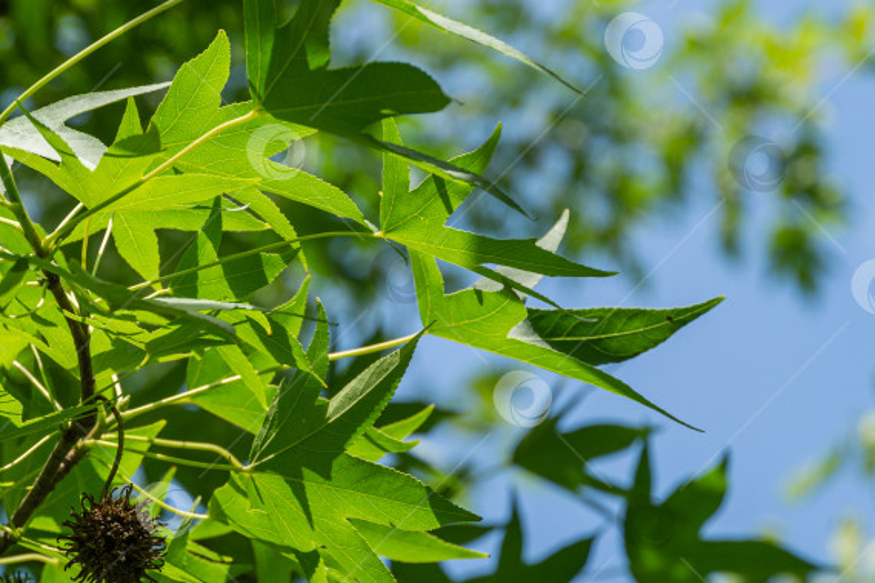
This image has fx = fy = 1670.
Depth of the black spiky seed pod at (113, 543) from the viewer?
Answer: Around 19.1 inches
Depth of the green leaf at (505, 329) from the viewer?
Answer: Around 18.7 inches
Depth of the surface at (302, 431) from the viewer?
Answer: Around 18.2 inches
